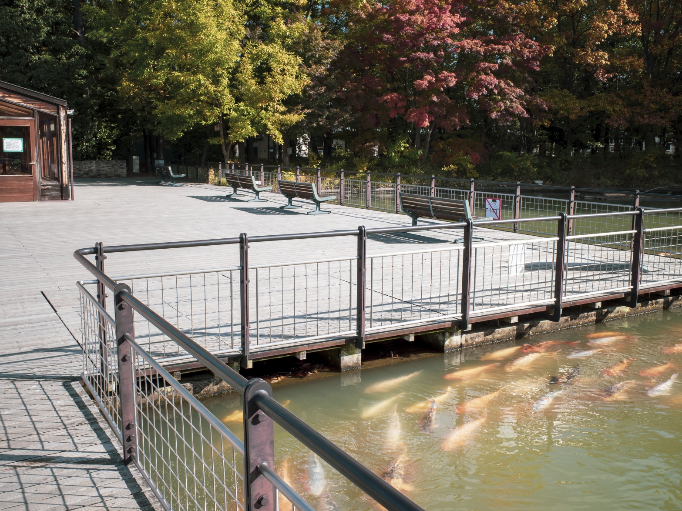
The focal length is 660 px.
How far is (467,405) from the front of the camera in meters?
6.68

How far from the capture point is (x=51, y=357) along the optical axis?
630 cm

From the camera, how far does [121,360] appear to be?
4.12 meters

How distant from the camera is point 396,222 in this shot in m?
16.9

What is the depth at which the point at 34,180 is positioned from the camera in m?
21.9

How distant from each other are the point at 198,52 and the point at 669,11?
24.9 meters

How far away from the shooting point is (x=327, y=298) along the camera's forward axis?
28.2 ft

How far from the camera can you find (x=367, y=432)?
6084mm

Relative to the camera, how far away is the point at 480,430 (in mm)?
6126

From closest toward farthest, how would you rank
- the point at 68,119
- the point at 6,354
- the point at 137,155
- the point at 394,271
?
1. the point at 6,354
2. the point at 394,271
3. the point at 68,119
4. the point at 137,155

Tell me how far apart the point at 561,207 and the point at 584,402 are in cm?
1246

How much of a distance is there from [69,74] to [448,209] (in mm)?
27375

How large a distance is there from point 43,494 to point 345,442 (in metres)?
2.72

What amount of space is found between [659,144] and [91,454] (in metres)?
43.2

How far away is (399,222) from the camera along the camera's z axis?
16.7 m

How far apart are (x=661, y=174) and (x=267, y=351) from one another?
32.7 metres

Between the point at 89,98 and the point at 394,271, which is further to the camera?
the point at 89,98

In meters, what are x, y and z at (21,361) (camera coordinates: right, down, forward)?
(-2.98, 0.99, 6.13)

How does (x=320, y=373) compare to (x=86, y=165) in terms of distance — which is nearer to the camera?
(x=320, y=373)

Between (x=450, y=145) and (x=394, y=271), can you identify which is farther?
(x=450, y=145)

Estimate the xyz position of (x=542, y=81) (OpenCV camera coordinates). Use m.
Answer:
(12.00, -10.40, 39.07)

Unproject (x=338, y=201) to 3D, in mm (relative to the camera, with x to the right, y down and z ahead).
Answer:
(-72, -1800, 21714)

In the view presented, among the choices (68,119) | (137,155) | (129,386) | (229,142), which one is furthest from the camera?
(137,155)
